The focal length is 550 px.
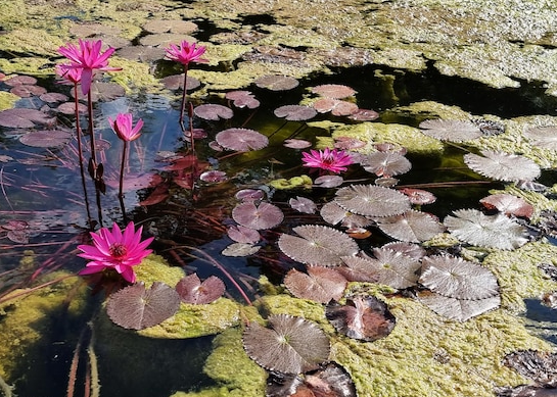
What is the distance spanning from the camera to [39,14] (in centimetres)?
324

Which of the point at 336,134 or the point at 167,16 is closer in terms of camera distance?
the point at 336,134

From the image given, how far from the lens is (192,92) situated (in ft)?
7.95

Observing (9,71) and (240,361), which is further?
(9,71)

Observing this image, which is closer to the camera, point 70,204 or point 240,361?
point 240,361

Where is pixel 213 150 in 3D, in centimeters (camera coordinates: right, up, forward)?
(-24, 17, 197)

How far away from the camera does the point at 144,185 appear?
172 cm

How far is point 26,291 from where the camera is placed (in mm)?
1304

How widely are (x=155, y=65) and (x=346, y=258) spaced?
5.44 feet

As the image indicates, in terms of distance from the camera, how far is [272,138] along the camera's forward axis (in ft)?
6.85

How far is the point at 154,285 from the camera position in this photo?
1.30 meters

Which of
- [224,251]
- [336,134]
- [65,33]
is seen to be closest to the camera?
[224,251]

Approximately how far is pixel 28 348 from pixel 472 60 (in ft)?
8.47

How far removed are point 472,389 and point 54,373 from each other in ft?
2.81

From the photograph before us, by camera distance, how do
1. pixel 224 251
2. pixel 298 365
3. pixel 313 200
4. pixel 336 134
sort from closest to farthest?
1. pixel 298 365
2. pixel 224 251
3. pixel 313 200
4. pixel 336 134

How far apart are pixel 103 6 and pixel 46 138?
71.3 inches

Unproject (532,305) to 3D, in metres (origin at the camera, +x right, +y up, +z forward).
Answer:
(0.64, -0.27, 1.36)

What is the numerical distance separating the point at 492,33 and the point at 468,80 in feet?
2.69

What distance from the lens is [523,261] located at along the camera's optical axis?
59.4 inches

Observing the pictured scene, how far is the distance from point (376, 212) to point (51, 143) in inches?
44.3

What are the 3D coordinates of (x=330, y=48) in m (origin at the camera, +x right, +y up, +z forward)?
(0.29, 0.82, 3.01)

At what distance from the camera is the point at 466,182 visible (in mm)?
1872

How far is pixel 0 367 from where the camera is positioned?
1.12 metres
